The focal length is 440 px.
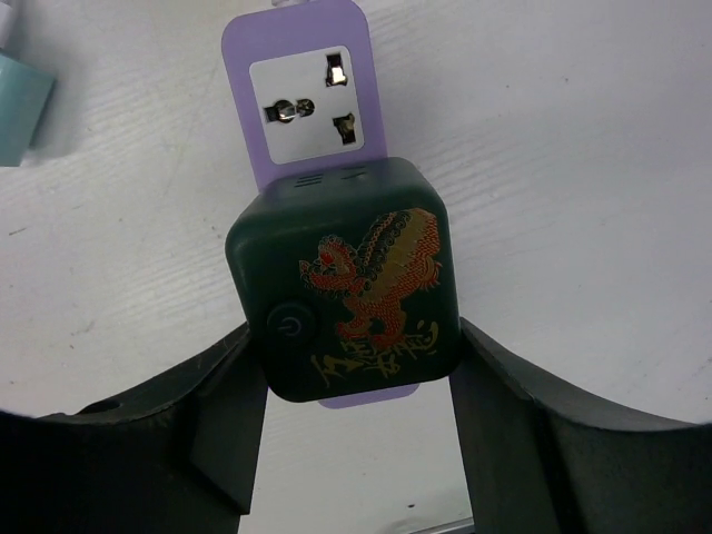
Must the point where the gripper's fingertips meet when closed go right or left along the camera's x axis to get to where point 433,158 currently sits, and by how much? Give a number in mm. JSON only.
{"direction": "right", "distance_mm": 33}

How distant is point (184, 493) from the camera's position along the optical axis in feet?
0.249

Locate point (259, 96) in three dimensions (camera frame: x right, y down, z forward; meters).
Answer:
(-0.035, -0.059, 0.145)

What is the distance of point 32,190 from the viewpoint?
0.669ft

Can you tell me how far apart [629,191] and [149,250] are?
0.236 metres

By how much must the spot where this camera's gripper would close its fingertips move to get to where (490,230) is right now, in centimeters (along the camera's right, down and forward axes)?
(6.3, -3.9, 6.6)

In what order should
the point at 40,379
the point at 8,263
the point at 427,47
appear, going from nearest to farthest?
1. the point at 427,47
2. the point at 8,263
3. the point at 40,379

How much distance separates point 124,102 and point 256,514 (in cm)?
25.8

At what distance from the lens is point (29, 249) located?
0.215m

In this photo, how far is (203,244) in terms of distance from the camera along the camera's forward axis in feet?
0.707

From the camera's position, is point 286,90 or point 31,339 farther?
point 31,339

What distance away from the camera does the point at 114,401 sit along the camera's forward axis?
0.258 feet

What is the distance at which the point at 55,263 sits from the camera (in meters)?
0.218

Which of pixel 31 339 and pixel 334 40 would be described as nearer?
pixel 334 40

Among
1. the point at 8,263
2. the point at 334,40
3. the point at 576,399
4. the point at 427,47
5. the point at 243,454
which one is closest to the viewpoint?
the point at 576,399

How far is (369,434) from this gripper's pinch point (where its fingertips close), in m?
0.139

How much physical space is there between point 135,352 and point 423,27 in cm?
21.7

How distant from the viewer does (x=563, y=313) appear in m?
0.233

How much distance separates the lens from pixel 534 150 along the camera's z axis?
7.90 inches

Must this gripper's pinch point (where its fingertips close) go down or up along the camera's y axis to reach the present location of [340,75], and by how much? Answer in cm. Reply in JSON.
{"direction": "up", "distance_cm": 8.4}

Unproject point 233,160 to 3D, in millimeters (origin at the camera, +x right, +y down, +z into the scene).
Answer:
(-60, -52, 200)

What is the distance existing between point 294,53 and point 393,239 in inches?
3.04

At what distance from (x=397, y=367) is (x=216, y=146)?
0.448 ft

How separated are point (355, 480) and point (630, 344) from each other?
0.183 metres

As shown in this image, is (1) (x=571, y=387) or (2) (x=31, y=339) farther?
(2) (x=31, y=339)

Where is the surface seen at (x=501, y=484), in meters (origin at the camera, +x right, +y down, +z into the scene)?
(0.029, 0.045, 0.092)

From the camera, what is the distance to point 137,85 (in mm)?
187
